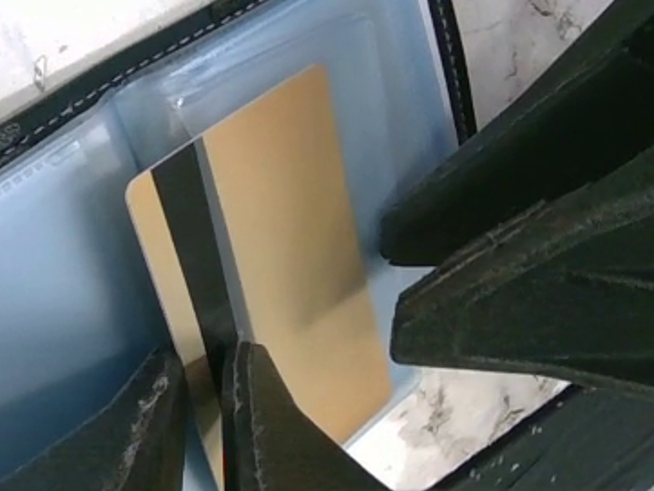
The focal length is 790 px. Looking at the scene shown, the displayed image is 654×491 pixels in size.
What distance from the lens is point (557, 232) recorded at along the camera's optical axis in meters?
0.135

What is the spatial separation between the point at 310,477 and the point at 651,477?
0.272 m

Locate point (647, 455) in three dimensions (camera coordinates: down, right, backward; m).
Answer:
(0.080, 0.121, -0.309)

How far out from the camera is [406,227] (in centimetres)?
17.4

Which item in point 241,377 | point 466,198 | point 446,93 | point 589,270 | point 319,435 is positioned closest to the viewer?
point 319,435

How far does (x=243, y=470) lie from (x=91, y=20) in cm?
8.5

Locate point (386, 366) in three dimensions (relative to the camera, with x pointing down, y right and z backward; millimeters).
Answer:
(29, 14, -189)

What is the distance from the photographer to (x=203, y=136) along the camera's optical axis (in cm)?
13.7

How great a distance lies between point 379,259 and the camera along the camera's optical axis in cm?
18.1

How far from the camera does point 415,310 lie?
0.484 ft

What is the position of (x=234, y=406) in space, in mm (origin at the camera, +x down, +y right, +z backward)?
(23, -13, -112)

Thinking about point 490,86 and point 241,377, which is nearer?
point 241,377

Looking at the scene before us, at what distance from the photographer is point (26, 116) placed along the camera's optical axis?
127 mm

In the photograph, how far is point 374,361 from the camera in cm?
18.5

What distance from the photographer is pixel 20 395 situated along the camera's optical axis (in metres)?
0.131

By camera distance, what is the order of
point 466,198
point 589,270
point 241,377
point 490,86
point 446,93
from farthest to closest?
point 490,86 > point 446,93 > point 466,198 > point 589,270 > point 241,377

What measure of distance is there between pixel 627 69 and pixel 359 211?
59mm

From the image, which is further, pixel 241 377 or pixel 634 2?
pixel 634 2

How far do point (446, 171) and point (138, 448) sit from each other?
9.9cm

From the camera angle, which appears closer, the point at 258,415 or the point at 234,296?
the point at 258,415

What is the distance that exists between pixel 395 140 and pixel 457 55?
3.1 centimetres

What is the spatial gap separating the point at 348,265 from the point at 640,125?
64mm

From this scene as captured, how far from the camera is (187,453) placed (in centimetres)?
15.0
